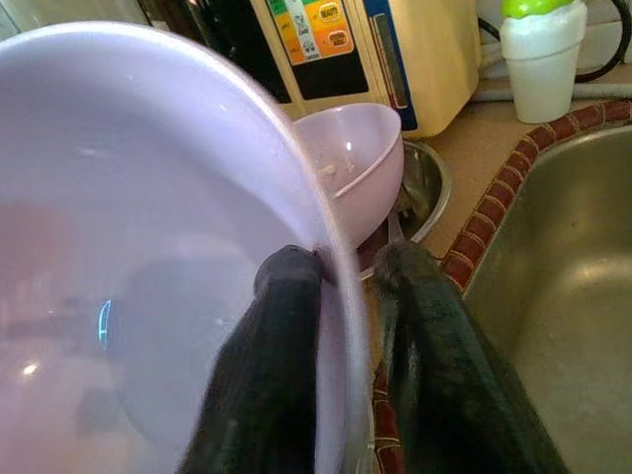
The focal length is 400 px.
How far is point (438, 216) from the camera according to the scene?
0.218m

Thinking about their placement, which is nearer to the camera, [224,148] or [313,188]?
[313,188]

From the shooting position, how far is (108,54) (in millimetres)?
87

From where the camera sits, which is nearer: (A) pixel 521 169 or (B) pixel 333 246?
(B) pixel 333 246

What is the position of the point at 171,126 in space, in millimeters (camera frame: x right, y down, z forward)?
(-38, -28, 105)

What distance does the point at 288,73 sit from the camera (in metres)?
0.342

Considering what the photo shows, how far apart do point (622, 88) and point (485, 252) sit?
0.566 feet

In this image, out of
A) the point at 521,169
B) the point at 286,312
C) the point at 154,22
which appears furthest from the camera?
the point at 154,22

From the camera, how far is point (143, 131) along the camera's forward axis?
11.0 cm

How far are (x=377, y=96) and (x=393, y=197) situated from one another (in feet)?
0.366

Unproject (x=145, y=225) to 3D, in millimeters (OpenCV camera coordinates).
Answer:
(-57, -2, 132)

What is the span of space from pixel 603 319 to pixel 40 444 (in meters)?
0.378

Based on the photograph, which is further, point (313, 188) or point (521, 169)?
point (521, 169)

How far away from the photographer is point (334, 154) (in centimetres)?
29.2

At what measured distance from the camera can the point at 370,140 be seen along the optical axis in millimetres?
269

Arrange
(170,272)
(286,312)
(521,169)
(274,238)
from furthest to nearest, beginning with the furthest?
(521,169), (170,272), (274,238), (286,312)

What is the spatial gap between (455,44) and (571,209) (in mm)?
157

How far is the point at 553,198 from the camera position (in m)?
0.300

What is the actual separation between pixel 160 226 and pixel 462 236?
0.601ft

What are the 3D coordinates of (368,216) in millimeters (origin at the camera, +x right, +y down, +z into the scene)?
(29, -8, 221)

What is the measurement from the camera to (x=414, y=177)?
10.40 inches

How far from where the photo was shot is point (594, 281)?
1.100ft
